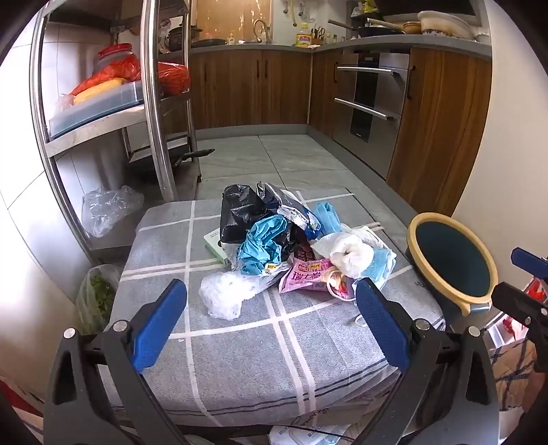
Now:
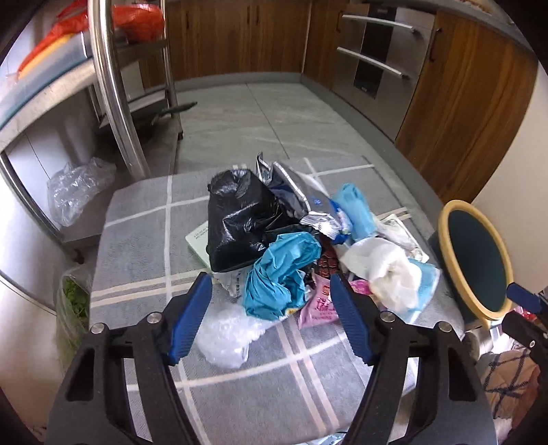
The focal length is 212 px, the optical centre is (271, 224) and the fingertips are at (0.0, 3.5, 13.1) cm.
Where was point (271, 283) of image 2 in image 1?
[255, 242]
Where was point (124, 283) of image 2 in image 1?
[151, 266]
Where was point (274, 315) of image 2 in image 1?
[258, 269]
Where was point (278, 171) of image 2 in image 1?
[267, 188]
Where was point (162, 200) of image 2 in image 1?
[187, 215]
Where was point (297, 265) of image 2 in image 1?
[273, 233]
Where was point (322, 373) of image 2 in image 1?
[298, 333]
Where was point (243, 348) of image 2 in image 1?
[236, 305]
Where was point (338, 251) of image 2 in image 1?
[311, 243]
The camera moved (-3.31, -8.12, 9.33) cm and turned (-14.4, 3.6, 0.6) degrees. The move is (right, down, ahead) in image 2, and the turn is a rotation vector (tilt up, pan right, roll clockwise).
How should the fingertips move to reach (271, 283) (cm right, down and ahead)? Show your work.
Match in image 1: (255, 242)
Lens distortion: small
Without the rotation = (255, 242) rotated by (14.4, -3.6, -0.6) degrees = (241, 189)
Parallax in y = 189 - 283 = -94 px
Pixels from centre = 189 - 224 = -35 px
Depth = (focal length * move down - pixels from centre * move ahead) / parallax = (212 * (-8.12) - (-35) * 9.33) / (-94) = (-1721.44 - (-326.55)) / (-94) = -1394.89 / (-94) = 14.8 cm
Right of the camera = (x - centre x) * depth / focal length = (271 - 271) * 14.8 / 212 = 0.0 cm
Down from the camera = (y - centre y) * depth / focal length = (283 - 224) * 14.8 / 212 = 4.1 cm
Offset = (right, down, depth) - fingertips = (0.0, 4.1, 14.8) - (0.0, 3.5, 13.1) = (0.0, 0.6, 1.7) cm
Would the fingertips close on that exact spot? maybe
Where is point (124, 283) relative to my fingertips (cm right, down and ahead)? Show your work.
Match in image 1: (151, 266)
Lens distortion: too large to triangulate
Estimated depth ~ 21.3 cm
Right of the camera ~ -18.8 cm
Down from the camera ~ 7.5 cm
Offset = (right, down, depth) - fingertips = (-18.8, 7.5, 21.3) - (0.0, 3.5, 13.1) = (-18.8, 4.0, 8.2) cm
Would the fingertips close on that exact spot? no
